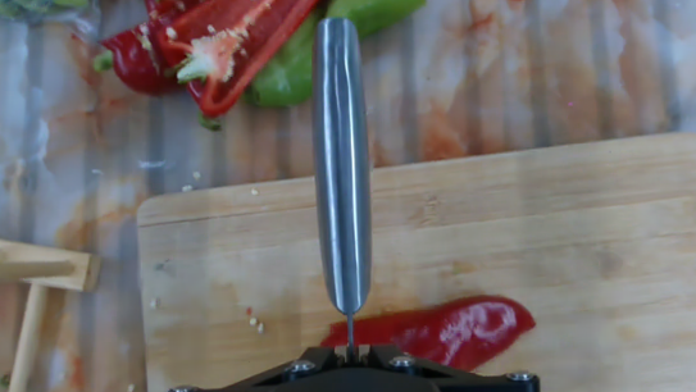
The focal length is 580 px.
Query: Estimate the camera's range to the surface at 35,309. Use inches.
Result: I'd estimate 13.8 inches.
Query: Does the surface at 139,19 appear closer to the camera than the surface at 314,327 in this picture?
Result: No
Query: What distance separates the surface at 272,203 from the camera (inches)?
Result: Roughly 13.5 inches from the viewpoint.
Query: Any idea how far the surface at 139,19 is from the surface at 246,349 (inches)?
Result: roughly 8.8 inches
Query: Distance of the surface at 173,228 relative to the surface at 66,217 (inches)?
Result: Just about 3.0 inches.
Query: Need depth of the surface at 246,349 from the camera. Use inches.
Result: About 13.0 inches from the camera.
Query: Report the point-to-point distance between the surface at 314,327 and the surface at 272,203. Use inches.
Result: They're about 3.0 inches apart.
